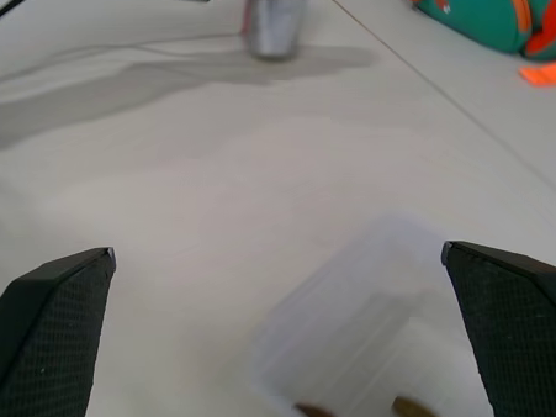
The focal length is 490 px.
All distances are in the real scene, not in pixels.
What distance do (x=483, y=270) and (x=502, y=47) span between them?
0.471m

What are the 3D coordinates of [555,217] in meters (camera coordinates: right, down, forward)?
(0.173, 0.006, 0.314)

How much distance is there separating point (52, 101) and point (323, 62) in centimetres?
24.4

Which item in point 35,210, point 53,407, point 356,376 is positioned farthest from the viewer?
point 35,210

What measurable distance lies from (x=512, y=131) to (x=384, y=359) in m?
0.243

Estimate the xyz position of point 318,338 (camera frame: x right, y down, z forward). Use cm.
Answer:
(2.0, 6.4, 23.8)

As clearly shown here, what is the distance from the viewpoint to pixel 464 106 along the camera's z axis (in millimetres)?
413

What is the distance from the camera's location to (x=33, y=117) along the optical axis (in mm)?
362

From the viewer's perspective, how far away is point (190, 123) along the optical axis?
36.8cm

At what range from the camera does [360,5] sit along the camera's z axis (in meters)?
0.575

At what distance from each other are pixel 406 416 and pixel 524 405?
14.7 cm

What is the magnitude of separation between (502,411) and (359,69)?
1.326 feet

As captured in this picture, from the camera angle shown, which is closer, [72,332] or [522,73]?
[72,332]

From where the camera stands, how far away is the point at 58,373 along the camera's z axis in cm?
6.9

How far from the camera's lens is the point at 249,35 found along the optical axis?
44.0cm

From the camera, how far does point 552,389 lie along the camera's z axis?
0.232ft

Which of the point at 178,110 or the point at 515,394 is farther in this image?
the point at 178,110

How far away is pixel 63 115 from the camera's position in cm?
36.7

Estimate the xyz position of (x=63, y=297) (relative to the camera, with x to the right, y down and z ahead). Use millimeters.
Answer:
(-34, 14, 73)

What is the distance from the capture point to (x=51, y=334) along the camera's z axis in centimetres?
6.8

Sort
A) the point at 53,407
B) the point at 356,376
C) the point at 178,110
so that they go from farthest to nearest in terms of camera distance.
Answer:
the point at 178,110 > the point at 356,376 > the point at 53,407

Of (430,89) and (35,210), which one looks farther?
(430,89)

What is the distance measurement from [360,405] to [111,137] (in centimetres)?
25.1
